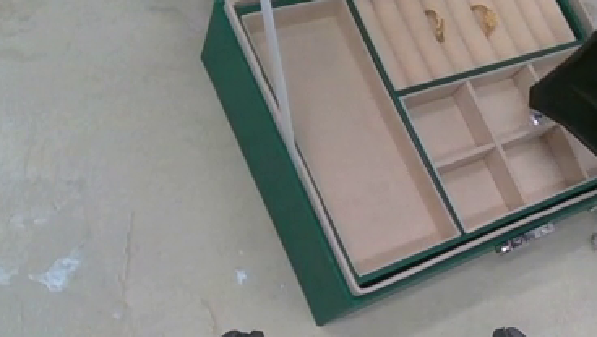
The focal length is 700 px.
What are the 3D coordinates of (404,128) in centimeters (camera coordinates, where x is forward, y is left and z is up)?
(37.2, -5.8, 2.1)

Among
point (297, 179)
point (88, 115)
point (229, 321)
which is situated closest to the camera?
point (297, 179)

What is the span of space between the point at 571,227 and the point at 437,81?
0.486 feet

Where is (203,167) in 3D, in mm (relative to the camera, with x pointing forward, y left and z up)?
(398, 50, 0)

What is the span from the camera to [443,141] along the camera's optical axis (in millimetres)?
392

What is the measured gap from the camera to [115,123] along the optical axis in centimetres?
39.6

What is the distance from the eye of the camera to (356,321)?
38.5 cm

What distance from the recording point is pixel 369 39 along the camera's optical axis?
389 mm

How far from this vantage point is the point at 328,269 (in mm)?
342

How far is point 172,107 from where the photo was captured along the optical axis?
407 mm

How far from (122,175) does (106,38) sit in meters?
0.081

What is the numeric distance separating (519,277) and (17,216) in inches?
11.15

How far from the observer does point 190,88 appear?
41.4 cm

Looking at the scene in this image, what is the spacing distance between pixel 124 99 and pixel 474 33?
0.663 feet

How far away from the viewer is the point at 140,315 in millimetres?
361

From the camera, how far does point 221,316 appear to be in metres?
0.369

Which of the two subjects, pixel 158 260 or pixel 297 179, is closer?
pixel 297 179

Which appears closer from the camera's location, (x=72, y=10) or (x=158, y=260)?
(x=158, y=260)

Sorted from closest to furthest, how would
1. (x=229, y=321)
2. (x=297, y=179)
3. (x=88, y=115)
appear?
(x=297, y=179)
(x=229, y=321)
(x=88, y=115)

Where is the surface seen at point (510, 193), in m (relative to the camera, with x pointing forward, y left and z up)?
(0.382, -0.120, -0.014)

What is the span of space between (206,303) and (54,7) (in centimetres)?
18.3

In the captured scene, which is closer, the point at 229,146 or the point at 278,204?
the point at 278,204
